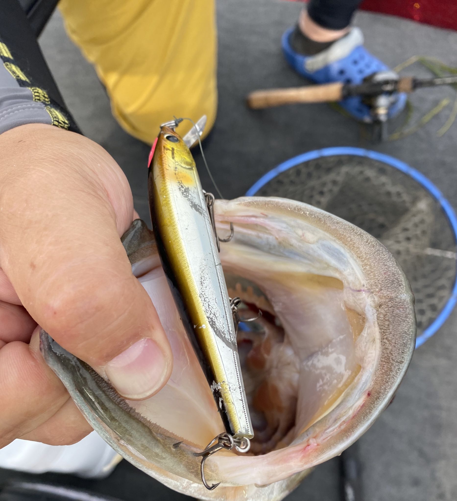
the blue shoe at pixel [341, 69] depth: 0.87 meters
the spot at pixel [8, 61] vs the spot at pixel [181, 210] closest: the spot at pixel [181, 210]
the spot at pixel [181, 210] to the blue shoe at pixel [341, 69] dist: 0.63 meters
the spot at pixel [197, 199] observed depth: 0.37 meters
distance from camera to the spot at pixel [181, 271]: 0.35 meters
